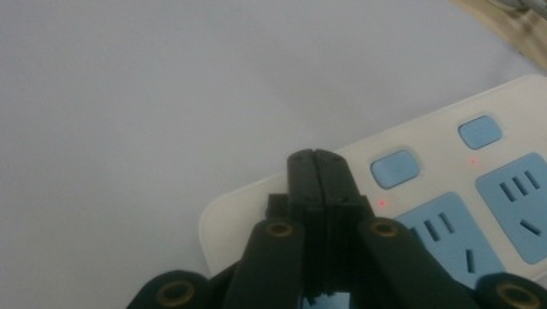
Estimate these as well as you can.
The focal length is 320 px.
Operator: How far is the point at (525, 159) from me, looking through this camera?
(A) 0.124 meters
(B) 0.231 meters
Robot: A
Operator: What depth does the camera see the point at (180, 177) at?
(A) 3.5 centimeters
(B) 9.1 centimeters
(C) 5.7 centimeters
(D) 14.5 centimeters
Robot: D
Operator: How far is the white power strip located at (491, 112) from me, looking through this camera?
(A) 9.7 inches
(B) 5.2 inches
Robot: B
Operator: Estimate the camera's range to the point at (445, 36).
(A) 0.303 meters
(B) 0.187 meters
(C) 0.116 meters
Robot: B
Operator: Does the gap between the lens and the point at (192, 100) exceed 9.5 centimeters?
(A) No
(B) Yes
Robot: B
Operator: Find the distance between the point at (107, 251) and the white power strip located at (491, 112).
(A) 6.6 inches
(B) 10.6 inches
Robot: A
